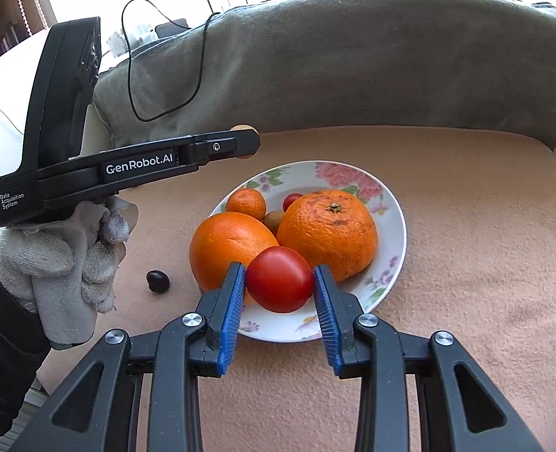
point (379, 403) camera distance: 1.8 in
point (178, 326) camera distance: 3.0 in
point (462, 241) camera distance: 7.3 in
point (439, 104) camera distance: 9.6 in
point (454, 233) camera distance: 7.6 in
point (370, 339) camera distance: 2.8 in
